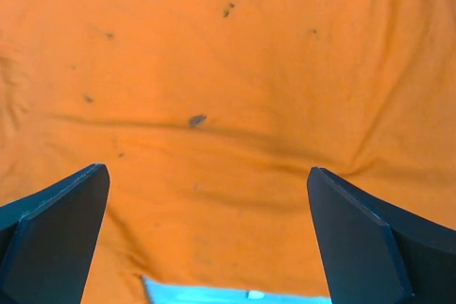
How far does the hand have to reach forward to get level with the orange cloth @ (213,50) in inches? Number only. -> 8.9
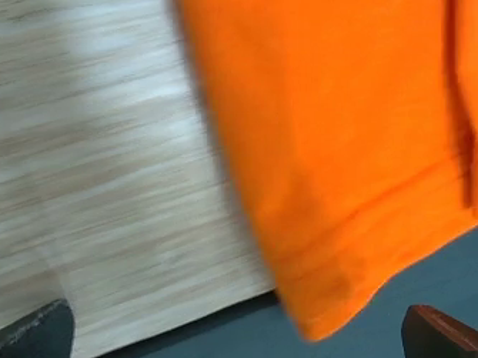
How far does the hand have to reach forward to get level with the orange cloth @ (415,69) in inches? Number only. -> 2.4
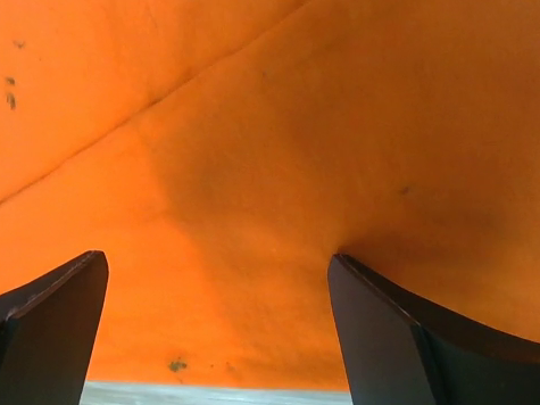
How far does the hand have to reach forward to get level with the orange cloth @ (219,114) in inches? Number only. -> 1.5
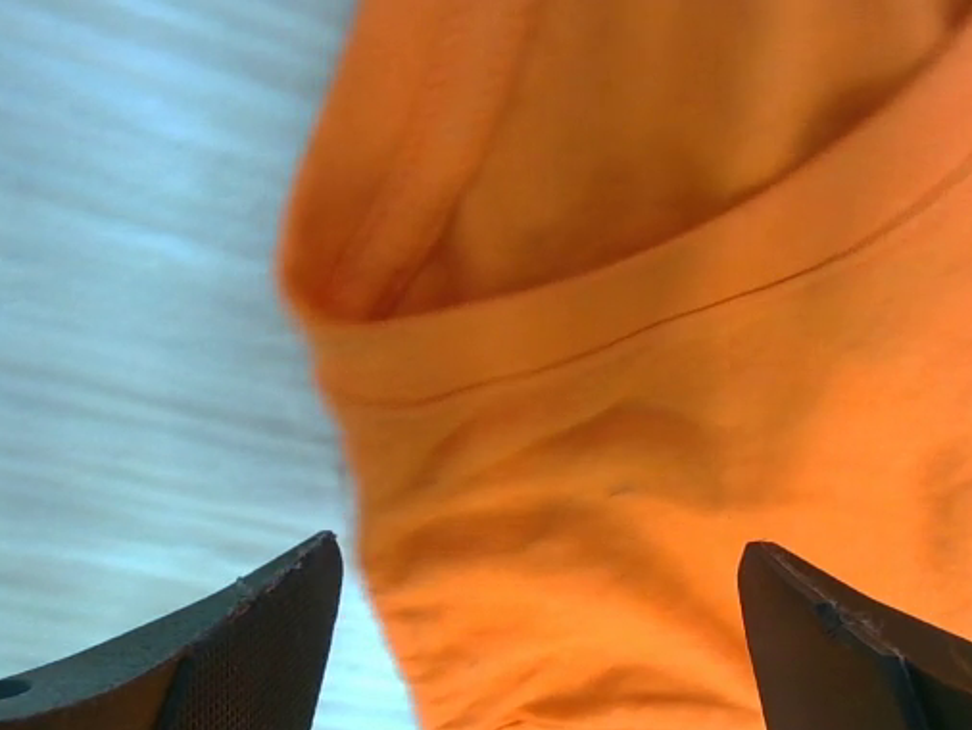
How far does the hand have to reach forward to get level with the orange cloth @ (665,283) in inches? Number only. -> 1.1
